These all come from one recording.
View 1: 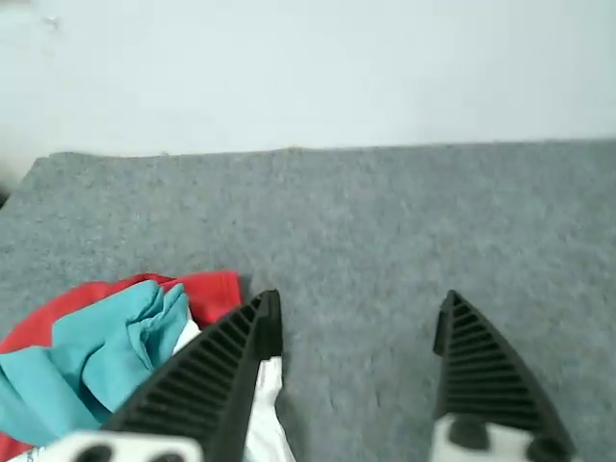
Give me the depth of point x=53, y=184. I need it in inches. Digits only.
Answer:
23
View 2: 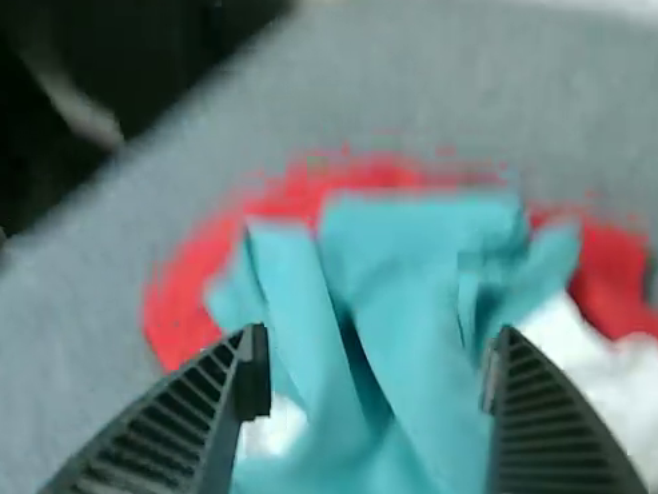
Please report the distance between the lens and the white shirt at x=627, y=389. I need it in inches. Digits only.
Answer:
10
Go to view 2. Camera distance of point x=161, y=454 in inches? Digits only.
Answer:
4
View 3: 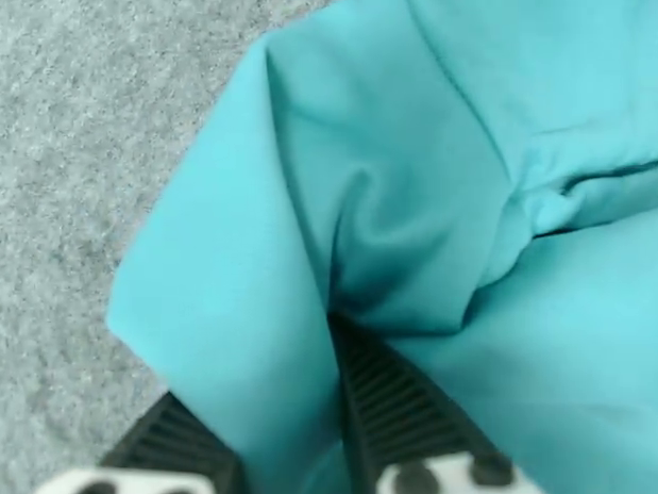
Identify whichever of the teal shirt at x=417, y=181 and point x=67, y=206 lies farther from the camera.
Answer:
point x=67, y=206
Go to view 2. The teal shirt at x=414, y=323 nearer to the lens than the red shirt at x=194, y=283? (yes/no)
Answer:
yes
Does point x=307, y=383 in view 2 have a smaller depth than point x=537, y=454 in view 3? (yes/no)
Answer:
no
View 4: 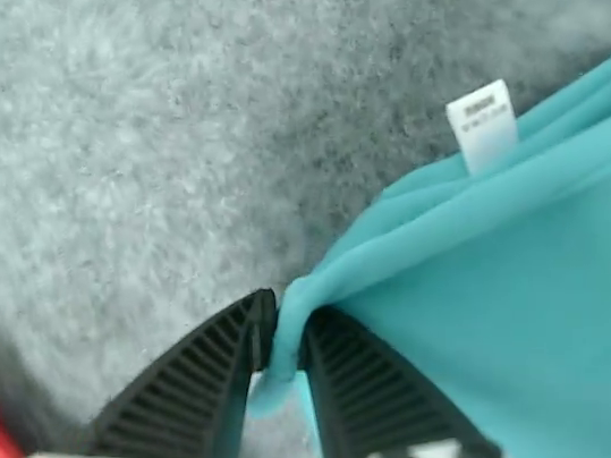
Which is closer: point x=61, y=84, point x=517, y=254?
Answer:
point x=517, y=254
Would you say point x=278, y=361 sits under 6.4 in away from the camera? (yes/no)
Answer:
yes
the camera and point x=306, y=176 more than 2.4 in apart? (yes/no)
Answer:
yes
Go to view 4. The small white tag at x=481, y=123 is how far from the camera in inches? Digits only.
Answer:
5
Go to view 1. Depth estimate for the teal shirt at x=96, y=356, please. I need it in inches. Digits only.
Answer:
12
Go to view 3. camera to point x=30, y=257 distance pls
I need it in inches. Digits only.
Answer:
8
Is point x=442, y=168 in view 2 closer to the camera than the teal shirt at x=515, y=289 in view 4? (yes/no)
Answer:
no
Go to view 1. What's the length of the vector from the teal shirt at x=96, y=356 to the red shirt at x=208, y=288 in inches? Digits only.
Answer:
5
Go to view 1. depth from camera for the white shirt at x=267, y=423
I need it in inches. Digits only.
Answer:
13
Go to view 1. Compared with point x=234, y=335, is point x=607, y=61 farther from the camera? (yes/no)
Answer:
yes
